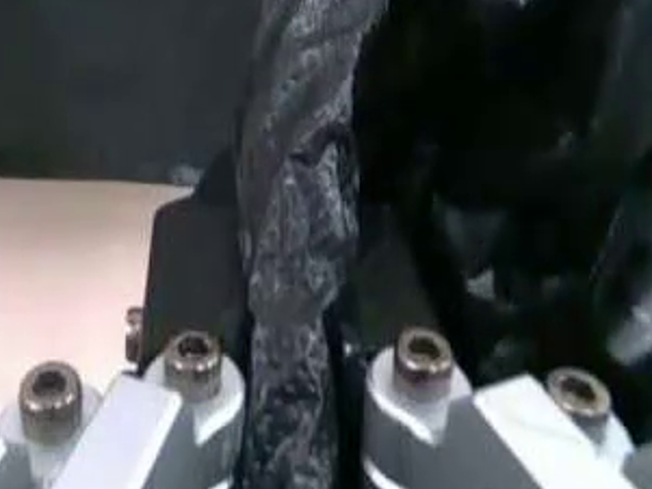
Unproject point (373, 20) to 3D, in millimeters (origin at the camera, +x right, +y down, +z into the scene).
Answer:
(8, -27, 115)

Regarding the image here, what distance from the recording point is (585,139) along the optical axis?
0.502ft

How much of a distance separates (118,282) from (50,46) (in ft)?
0.524

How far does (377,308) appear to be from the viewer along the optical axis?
0.104 metres

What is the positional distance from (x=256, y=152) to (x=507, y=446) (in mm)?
52

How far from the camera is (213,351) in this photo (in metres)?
0.091

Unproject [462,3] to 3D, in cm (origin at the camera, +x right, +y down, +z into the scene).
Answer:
(2.4, -3.3, 13.2)

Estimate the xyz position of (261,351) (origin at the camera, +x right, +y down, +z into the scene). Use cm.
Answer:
(-0.9, 1.1, 9.8)

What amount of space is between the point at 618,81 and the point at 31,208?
353mm

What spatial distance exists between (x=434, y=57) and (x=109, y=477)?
9.1 centimetres

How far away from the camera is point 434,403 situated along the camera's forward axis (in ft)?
0.300

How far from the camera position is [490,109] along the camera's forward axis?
15.1 cm

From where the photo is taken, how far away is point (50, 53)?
0.337 m

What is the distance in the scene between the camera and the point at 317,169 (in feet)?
0.345

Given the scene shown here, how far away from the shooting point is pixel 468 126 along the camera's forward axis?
5.99 inches

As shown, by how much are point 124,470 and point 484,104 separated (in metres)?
0.103

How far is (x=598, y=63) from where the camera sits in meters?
0.149
